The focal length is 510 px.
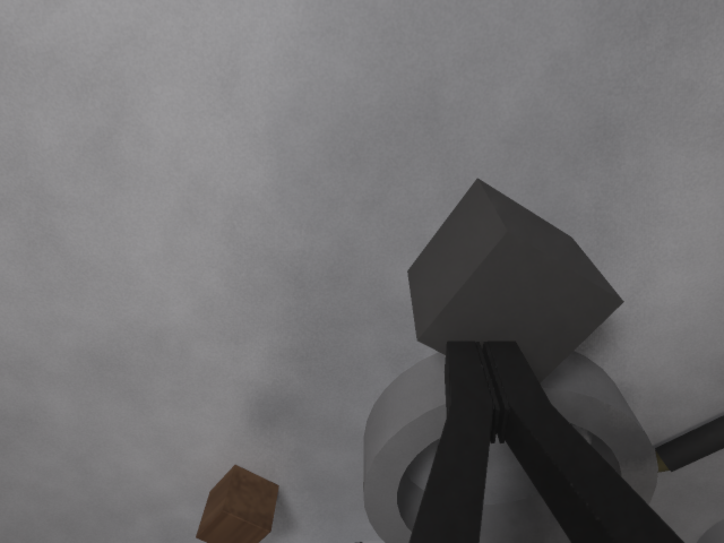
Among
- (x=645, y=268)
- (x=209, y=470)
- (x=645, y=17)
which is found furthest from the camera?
(x=209, y=470)

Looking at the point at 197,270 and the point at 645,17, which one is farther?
the point at 197,270

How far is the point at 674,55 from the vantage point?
12.7 cm

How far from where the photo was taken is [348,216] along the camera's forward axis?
149 mm

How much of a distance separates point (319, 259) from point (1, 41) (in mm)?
99

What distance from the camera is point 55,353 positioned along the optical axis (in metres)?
0.176

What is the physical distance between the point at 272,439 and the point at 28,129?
13.1 cm

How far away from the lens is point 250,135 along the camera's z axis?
13.8 centimetres

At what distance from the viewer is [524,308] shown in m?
0.122

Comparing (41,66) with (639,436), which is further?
(639,436)

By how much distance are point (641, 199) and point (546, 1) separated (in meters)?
0.062

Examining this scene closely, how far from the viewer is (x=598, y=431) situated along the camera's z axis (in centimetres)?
15.8

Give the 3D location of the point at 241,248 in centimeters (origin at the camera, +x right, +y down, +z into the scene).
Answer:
(-3.7, -0.7, 15.5)

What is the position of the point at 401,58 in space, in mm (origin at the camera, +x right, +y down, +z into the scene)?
(10, -54, 128)

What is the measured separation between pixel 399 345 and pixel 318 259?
0.042 meters

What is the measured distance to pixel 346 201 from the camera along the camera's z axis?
5.79 inches

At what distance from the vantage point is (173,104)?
13.4 cm

